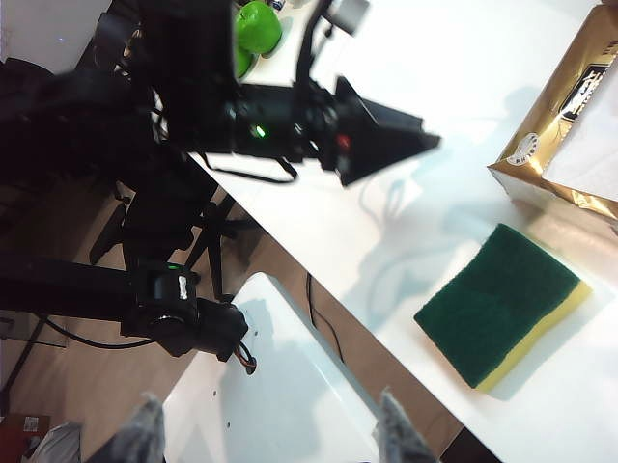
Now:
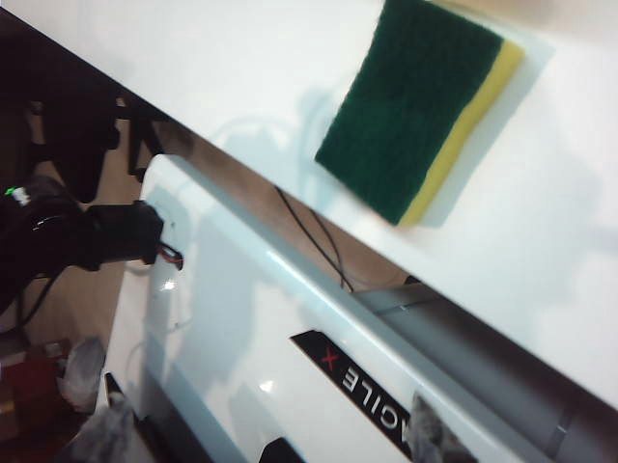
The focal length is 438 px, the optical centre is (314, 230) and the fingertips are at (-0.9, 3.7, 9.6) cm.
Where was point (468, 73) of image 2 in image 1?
[550, 294]
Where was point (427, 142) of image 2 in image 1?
[511, 331]
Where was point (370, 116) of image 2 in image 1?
[467, 300]
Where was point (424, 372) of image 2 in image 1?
out of view
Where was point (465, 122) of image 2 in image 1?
[542, 327]
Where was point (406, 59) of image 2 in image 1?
[504, 270]
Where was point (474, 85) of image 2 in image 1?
[554, 303]
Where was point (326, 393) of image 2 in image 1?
out of view
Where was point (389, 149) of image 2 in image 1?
[479, 328]
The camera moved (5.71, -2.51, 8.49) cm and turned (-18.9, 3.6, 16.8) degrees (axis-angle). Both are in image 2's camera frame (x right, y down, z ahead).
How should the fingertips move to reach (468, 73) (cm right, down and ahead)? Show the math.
Match in image 1: (550, 294)
Lens distortion: small
With the camera's turn undone = (550, 294) rotated by (18.9, -3.6, -16.8) degrees = (510, 83)
Shift in x = 510 - 468 = 42 px
Pixels from centre = 510 - 314 = 196 px
Depth = (focal length · move right - pixels from centre · move ahead) / shift = (438 · 5.71 - 196 · 8.49) / 42 = (2500.98 - 1664.04) / 42 = 836.94 / 42 = 19.9 cm
Right of the camera = (x - centre x) · depth / focal length = (468 - 314) · 19.9 / 438 = 7.0 cm
Down from the camera = (y - centre y) · depth / focal length = (73 - 230) · 19.9 / 438 = -7.1 cm
From the fingertips = (right, down, depth) - fingertips = (7.0, -7.1, 19.9) - (-0.9, 3.7, 9.6) = (7.9, -10.8, 10.3) cm
Between the fingers? no
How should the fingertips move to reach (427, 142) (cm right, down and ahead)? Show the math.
Match in image 1: (511, 331)
Lens distortion: small
With the camera's turn undone = (511, 331) rotated by (18.9, -3.6, -16.8) degrees = (478, 130)
Shift in x = 478 - 427 = 51 px
Pixels from centre = 478 - 314 = 164 px
Depth = (focal length · move right - pixels from centre · move ahead) / shift = (438 · 5.71 - 164 · 8.49) / 51 = (2500.98 - 1392.36) / 51 = 1108.62 / 51 = 21.7 cm
Right of the camera = (x - centre x) · depth / focal length = (427 - 314) · 21.7 / 438 = 5.6 cm
Down from the camera = (y - centre y) · depth / focal length = (142 - 230) · 21.7 / 438 = -4.4 cm
From the fingertips = (right, down, depth) - fingertips = (5.6, -4.4, 21.7) - (-0.9, 3.7, 9.6) = (6.5, -8.1, 12.1) cm
Between the fingers? no
